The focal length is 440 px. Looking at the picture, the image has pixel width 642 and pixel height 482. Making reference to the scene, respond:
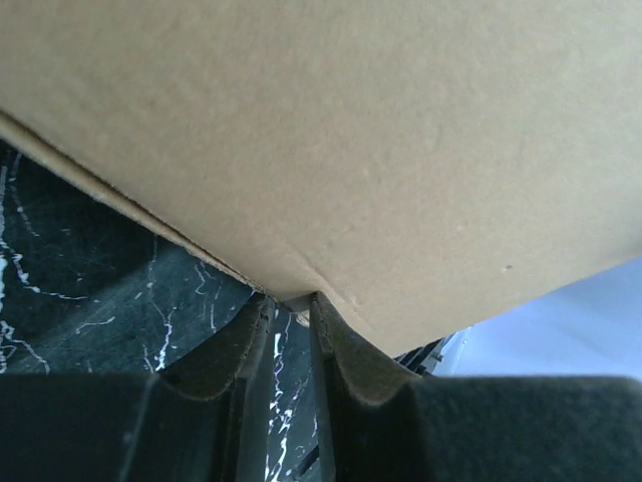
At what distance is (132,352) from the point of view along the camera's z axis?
159mm

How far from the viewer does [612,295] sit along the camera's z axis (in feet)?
2.12

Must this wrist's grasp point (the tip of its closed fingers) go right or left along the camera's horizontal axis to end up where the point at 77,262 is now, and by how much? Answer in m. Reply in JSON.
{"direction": "left", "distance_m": 0.063}

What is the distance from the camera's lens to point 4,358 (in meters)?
0.12

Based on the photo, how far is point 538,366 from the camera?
0.77m

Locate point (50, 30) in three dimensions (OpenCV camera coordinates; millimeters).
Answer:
(-60, -46, 92)

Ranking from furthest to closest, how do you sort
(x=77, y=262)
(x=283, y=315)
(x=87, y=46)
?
(x=283, y=315) > (x=77, y=262) > (x=87, y=46)

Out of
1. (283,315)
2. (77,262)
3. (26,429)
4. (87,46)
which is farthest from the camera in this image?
(283,315)

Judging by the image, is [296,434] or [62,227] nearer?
[62,227]

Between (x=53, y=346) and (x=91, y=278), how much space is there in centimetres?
2.4

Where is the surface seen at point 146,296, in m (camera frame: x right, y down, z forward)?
(-0.063, 0.020, 0.154)

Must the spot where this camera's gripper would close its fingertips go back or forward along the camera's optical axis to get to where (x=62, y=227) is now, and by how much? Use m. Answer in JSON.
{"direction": "back", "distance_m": 0.030}

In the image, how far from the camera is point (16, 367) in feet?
0.40

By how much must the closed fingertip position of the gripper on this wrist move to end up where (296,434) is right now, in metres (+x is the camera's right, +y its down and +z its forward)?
(-0.009, 0.128, 0.178)

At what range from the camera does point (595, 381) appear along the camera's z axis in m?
0.03

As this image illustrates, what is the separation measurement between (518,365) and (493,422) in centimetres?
86.1

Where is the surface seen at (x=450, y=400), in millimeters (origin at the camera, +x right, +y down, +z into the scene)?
(10, 12, 33)

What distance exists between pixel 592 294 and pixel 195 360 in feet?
2.37

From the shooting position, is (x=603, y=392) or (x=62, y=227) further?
(x=62, y=227)

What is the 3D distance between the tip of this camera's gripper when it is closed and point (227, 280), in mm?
50

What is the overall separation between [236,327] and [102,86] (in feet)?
0.23

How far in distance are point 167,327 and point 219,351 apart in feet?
0.30

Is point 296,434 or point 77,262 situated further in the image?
point 296,434

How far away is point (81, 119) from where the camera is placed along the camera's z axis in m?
0.11

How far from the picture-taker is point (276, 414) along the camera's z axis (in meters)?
0.28

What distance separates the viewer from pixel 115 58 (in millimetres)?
103

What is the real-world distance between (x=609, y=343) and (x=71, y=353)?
29.67 inches
